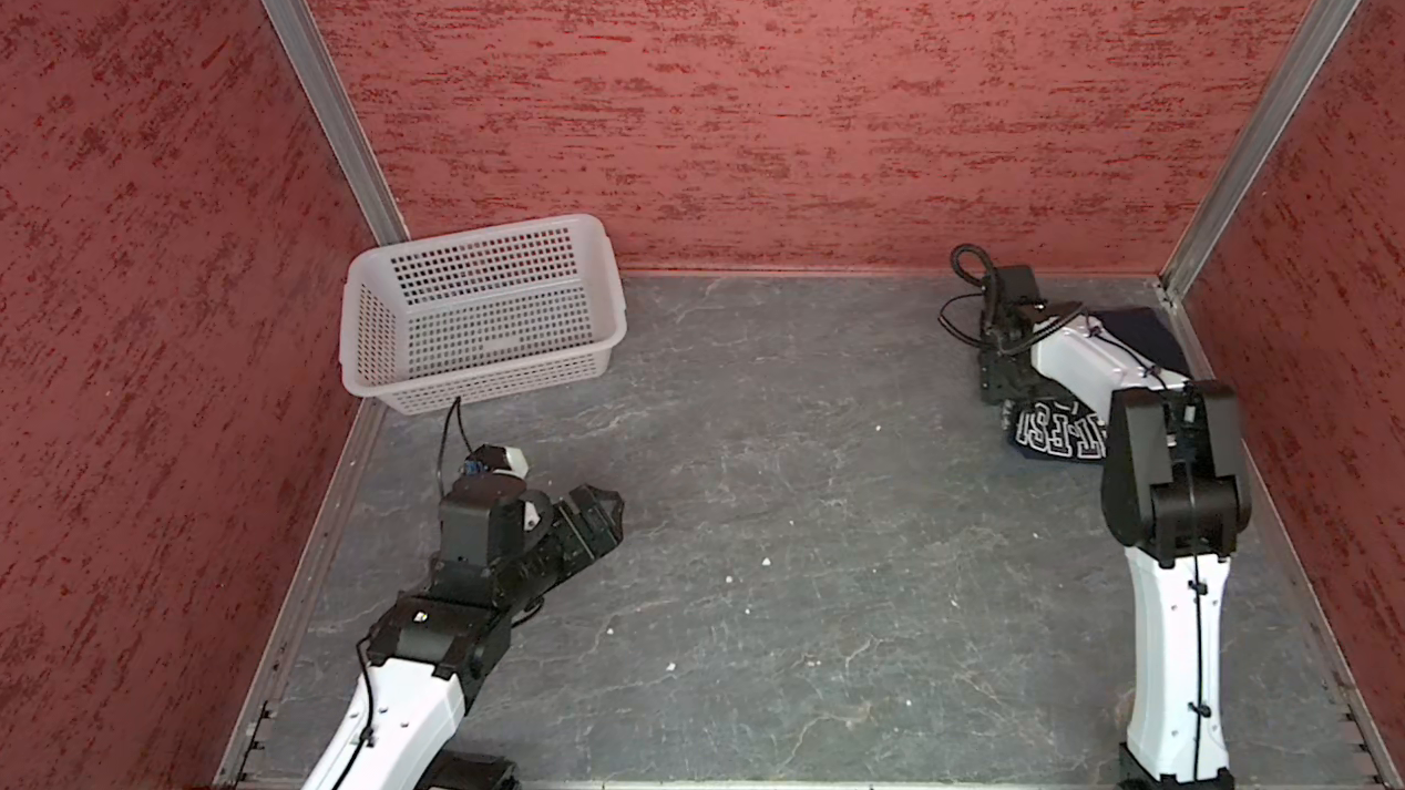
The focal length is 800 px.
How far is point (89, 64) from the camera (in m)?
0.67
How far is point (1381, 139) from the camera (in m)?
0.88
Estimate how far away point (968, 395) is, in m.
1.11
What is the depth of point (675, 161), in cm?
111.0
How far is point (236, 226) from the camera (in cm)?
87.4
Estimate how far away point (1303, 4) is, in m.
0.95
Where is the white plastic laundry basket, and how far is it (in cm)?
(437, 321), 116.8 cm
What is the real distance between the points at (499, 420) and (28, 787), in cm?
55.6
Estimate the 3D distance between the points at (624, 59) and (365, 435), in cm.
61.3
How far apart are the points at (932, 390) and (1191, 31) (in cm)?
54.4
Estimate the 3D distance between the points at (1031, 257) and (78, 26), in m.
1.16
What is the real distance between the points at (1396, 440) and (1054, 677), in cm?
44.2
